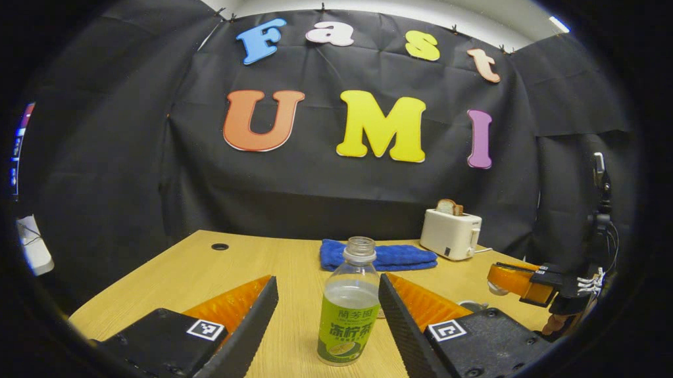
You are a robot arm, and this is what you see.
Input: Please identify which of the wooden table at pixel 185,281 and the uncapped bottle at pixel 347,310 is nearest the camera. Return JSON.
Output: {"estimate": "uncapped bottle"}
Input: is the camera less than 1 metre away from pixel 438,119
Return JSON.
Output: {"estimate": true}
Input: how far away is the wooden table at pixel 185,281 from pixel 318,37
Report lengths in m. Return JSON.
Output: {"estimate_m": 1.072}
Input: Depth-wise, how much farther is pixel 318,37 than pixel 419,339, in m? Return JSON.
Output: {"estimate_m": 0.633}
